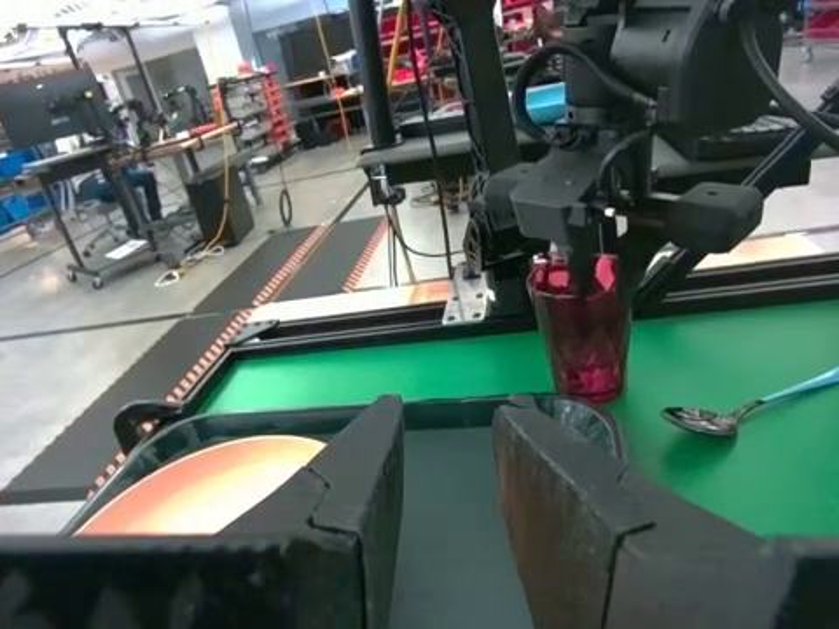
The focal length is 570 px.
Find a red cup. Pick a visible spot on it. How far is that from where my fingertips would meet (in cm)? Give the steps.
Where the fingertips would meet: at (448, 418), depth ≈ 11.0 cm
Red cup: at (584, 320), depth ≈ 44.5 cm
Ahead = object depth − fingertip depth = 44.5 − 11.0 = 33.5 cm
Right of the fingertips ≈ 13.8 cm
Down from the fingertips ≈ -1.8 cm
Total distance = √(ahead² + right² + down²) = √(33.5² + 13.8² + (-1.8)²) = 36.3 cm
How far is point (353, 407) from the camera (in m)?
0.54
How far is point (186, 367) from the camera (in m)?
2.59
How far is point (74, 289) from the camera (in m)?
4.10
